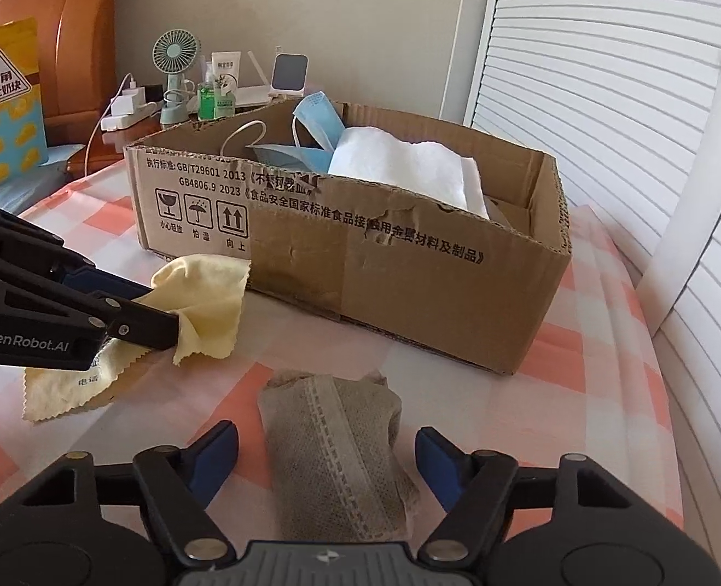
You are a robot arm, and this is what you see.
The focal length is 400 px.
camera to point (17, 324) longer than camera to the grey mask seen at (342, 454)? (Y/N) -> N
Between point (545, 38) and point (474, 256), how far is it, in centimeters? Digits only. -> 64.7
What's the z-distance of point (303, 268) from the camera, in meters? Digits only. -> 0.212
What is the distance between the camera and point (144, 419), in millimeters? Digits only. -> 155
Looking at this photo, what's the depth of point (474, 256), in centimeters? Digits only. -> 17.1
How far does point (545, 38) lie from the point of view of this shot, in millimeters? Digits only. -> 558
